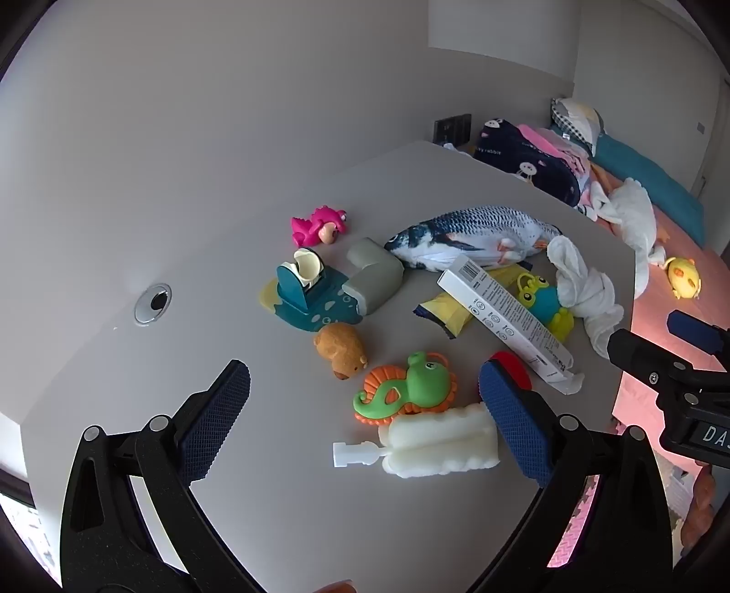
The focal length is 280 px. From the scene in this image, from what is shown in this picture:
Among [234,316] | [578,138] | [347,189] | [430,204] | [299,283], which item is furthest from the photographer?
[578,138]

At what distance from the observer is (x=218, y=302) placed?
0.28 metres

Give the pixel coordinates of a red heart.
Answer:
(511, 362)

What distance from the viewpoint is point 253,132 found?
0.987ft

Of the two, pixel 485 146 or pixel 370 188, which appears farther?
pixel 485 146

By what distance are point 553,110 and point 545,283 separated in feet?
5.72

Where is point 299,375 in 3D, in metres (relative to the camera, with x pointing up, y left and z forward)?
(-0.071, 0.056, 0.226)

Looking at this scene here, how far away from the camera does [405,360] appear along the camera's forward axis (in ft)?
0.76

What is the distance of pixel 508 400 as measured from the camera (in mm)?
83

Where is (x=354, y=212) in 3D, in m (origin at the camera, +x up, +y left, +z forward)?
(0.106, 0.016, 0.368)

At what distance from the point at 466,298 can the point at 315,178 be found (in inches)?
12.22

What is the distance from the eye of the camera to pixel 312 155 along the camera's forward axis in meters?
0.39

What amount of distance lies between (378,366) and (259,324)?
12.5cm

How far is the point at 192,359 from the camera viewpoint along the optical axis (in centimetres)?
23.2

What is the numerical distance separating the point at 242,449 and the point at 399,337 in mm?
166

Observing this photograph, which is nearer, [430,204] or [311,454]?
[311,454]

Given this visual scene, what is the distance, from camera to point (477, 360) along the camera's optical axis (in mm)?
229

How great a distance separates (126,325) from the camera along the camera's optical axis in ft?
0.84

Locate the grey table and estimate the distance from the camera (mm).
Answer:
(137,365), 223 mm
